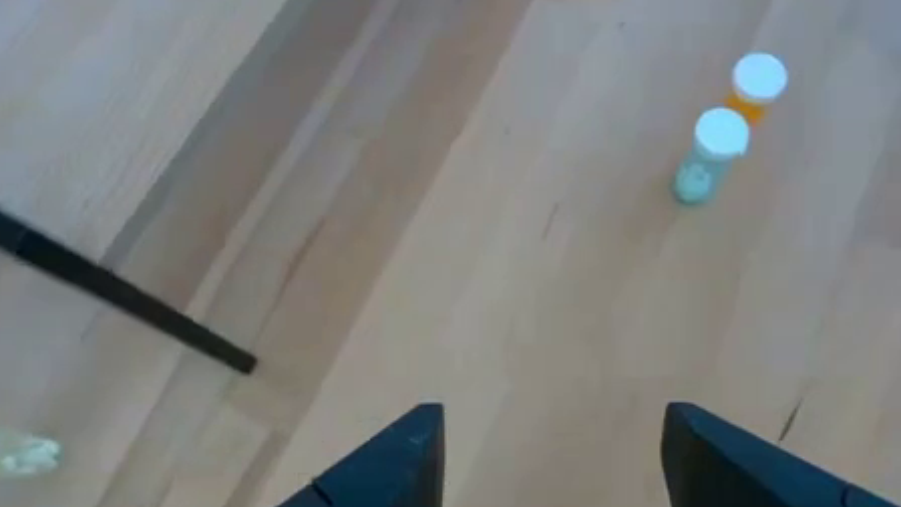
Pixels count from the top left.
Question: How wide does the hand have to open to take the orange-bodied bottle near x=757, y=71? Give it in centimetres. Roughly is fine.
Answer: 3

